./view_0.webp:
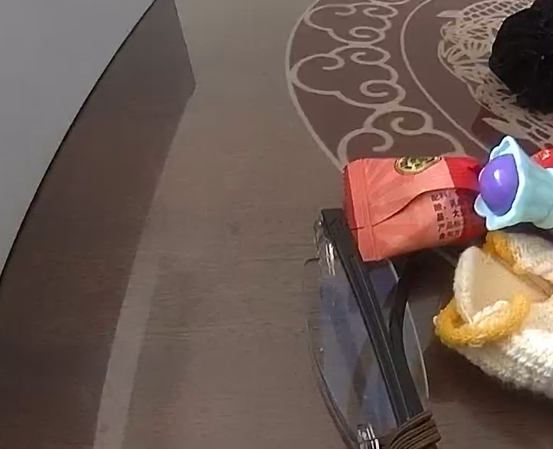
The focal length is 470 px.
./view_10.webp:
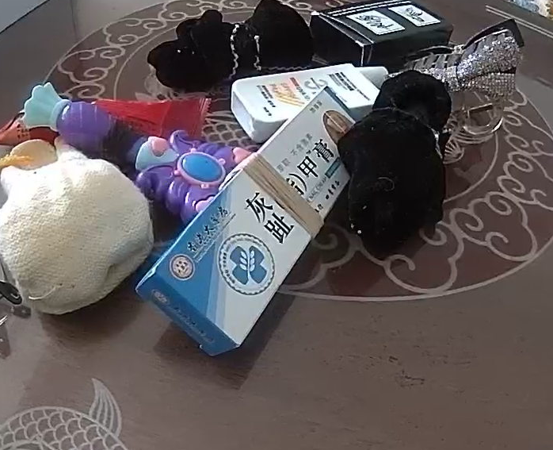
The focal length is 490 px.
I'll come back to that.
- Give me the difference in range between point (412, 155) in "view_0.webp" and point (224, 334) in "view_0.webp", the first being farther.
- 3.6 cm
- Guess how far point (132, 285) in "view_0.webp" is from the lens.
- 15.1 cm
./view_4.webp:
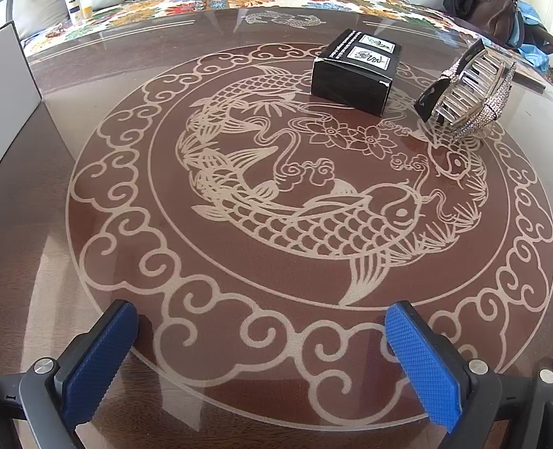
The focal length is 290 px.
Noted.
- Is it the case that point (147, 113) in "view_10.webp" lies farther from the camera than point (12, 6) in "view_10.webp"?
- No
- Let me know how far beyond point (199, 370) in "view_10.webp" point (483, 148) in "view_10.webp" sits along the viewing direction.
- 11.4 cm
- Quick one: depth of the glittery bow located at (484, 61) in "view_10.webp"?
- 25.9 cm
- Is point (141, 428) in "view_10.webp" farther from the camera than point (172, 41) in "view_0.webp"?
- No
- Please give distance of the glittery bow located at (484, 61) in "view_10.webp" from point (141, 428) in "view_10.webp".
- 26.1 cm
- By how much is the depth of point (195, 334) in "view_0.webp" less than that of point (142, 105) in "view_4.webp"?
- 6.3 cm
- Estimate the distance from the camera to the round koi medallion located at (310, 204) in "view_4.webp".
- 14.9 cm
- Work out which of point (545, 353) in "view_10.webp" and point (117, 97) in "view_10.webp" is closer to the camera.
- Point (545, 353) in "view_10.webp"
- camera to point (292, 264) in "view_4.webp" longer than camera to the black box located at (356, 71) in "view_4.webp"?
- No
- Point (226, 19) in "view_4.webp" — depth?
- 33.9 cm
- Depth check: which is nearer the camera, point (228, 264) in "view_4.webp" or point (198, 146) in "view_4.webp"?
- Point (228, 264) in "view_4.webp"
